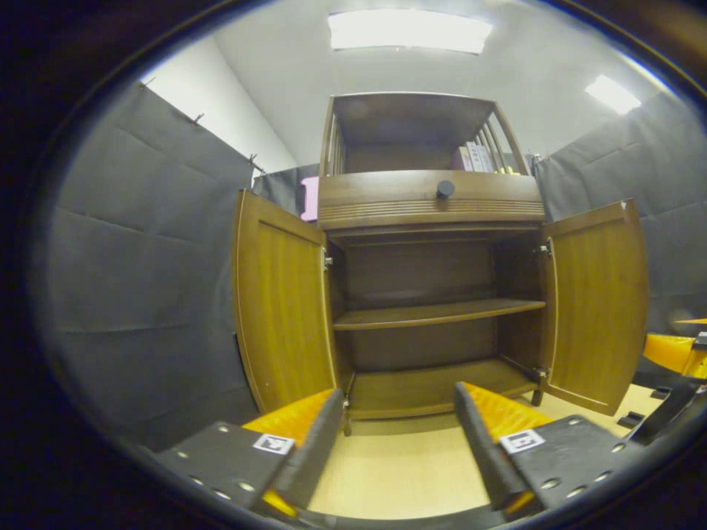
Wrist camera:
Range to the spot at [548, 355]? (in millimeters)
428 millimeters
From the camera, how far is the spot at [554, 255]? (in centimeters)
43.7 centimeters
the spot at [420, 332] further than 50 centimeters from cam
Yes
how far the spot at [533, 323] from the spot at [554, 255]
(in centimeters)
24.5 centimeters
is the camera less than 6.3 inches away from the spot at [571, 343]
No
